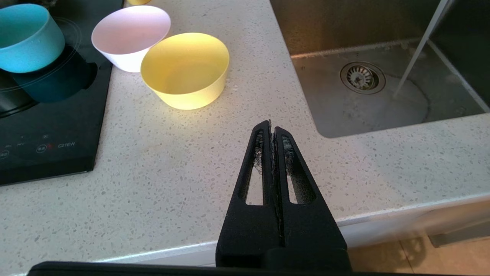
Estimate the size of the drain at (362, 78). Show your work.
Real span ≈ 11.4 cm
Edges: (340, 78), (384, 78)
Span in the image = 384 - 340 = 44 px
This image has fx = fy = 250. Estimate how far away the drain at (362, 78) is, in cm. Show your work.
Distance from the camera = focal length · real span / span in the image = 250 · 11.4 / 44 = 64.8 cm
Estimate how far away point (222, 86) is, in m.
0.348
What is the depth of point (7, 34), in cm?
40.2
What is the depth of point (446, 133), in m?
0.315
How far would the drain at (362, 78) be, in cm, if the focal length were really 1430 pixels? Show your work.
Distance from the camera = focal length · real span / span in the image = 1430 · 11.4 / 44 = 370.5 cm
